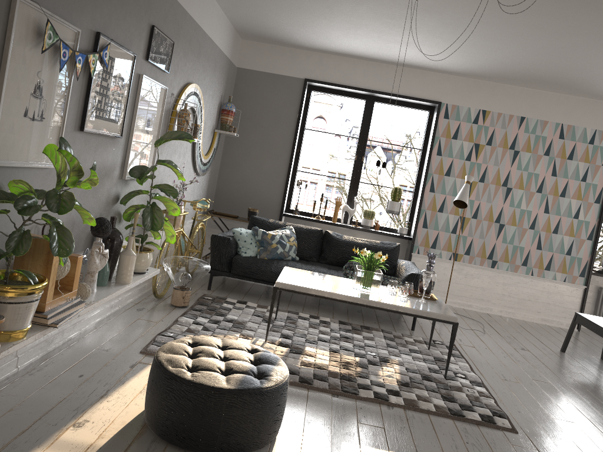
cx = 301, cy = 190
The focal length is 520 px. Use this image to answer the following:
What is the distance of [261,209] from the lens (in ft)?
23.2

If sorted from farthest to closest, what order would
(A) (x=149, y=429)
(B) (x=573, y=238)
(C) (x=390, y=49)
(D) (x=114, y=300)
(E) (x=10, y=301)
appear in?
1. (B) (x=573, y=238)
2. (C) (x=390, y=49)
3. (D) (x=114, y=300)
4. (A) (x=149, y=429)
5. (E) (x=10, y=301)

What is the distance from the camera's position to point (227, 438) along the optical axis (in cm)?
242

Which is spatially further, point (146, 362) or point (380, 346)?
point (380, 346)

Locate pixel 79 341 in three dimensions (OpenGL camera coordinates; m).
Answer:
(-1.49, -1.01, -3.51)

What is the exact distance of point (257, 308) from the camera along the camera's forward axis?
510 cm

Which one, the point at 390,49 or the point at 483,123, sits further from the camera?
the point at 483,123

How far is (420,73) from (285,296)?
3418 millimetres

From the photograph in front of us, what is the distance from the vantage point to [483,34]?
4981 millimetres

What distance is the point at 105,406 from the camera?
107 inches

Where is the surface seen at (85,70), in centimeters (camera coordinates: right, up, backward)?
(-129, 71, -311)

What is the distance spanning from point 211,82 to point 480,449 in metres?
4.50

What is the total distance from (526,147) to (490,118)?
598 millimetres

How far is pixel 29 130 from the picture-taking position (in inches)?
103

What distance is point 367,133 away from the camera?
7.13m

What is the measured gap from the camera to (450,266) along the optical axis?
6.91 meters

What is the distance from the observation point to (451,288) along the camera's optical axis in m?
6.92

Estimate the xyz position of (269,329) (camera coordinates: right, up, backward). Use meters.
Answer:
(-0.27, -1.19, -4.47)

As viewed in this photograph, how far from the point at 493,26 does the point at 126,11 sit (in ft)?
10.4

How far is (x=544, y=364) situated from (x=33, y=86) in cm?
488

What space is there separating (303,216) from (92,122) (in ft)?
13.7

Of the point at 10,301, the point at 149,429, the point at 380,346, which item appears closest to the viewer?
the point at 10,301

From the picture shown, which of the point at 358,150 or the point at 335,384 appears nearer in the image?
the point at 335,384
